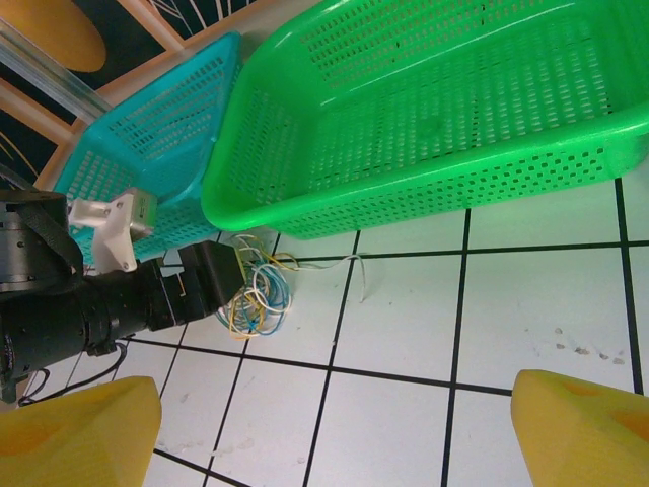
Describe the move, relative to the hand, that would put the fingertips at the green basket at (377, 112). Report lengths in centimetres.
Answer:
right: 5.5, up: 1.0, forward: 38.6
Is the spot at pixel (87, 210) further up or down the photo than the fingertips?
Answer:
up
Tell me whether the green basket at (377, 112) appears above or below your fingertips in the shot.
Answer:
above
